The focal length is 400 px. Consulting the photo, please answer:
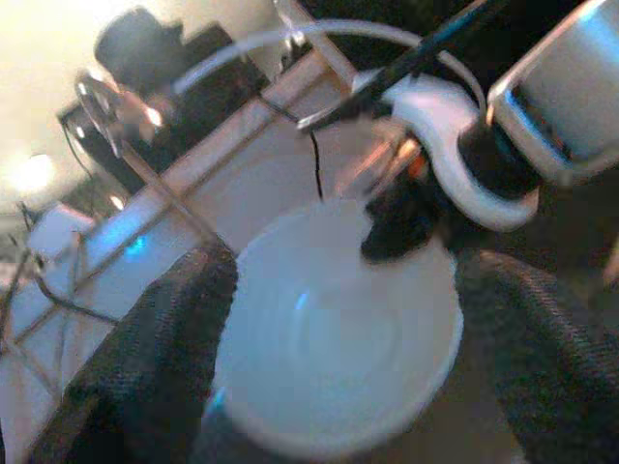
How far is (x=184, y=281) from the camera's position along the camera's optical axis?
0.076 m

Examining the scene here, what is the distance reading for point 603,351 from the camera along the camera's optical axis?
6.1 centimetres

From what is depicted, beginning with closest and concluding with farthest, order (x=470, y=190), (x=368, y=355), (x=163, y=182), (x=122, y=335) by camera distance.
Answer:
1. (x=122, y=335)
2. (x=470, y=190)
3. (x=368, y=355)
4. (x=163, y=182)

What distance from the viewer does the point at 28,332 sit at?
1.591ft

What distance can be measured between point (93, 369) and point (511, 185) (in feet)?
0.594

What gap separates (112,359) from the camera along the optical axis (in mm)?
61

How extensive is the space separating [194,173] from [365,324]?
39.1cm

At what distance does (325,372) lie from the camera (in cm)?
26.4

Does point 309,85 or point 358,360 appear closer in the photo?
point 358,360

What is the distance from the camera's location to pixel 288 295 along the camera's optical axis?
282 mm

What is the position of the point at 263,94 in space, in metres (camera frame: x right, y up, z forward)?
(-0.074, 0.218, 0.595)

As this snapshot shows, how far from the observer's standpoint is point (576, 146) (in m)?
0.157

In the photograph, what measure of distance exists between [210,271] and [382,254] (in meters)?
0.182

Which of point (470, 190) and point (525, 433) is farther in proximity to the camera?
point (470, 190)

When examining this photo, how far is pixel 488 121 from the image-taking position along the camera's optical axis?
179 millimetres

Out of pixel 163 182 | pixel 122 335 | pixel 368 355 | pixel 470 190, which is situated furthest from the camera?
pixel 163 182

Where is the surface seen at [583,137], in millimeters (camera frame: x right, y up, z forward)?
(109, 40, 155)

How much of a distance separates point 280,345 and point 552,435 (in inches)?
8.64

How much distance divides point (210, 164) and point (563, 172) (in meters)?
0.491

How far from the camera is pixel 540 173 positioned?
17.2 centimetres

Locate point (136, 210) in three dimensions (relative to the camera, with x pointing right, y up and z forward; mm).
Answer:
(-240, 37, 536)

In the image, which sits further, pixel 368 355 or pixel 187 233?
pixel 187 233
